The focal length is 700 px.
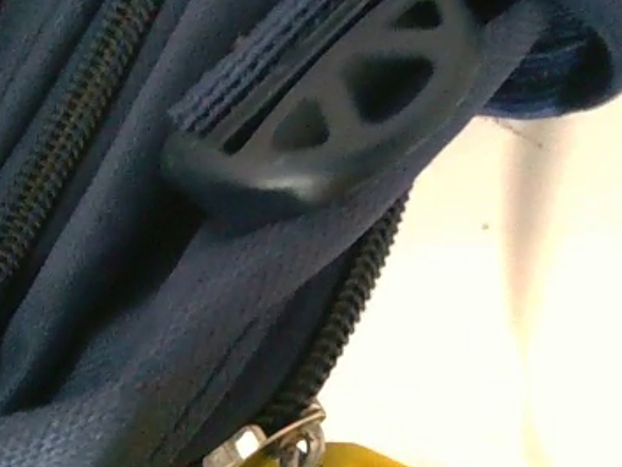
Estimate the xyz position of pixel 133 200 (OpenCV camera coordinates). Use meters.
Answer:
(-0.022, -0.004, 0.083)

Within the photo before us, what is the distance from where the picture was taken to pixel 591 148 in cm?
14.7

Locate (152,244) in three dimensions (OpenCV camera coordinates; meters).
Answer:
(-0.020, 0.001, 0.088)

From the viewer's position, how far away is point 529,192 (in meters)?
0.152

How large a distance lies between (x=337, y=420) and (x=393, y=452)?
16 mm

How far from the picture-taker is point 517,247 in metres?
0.154

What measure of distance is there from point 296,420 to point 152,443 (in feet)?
0.063

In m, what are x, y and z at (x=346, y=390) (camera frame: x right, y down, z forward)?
(0.009, 0.038, 0.171)

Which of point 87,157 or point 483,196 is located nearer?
point 87,157

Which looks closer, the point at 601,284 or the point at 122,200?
the point at 122,200

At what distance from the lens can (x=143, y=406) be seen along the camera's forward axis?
71 millimetres

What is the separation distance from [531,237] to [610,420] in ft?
0.136

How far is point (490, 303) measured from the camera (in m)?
0.156

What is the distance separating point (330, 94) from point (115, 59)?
0.100ft

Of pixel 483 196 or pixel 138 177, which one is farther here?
pixel 483 196

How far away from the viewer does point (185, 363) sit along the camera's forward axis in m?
0.074

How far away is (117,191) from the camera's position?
0.271ft

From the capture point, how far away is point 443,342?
161mm

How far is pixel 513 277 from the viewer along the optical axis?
154mm
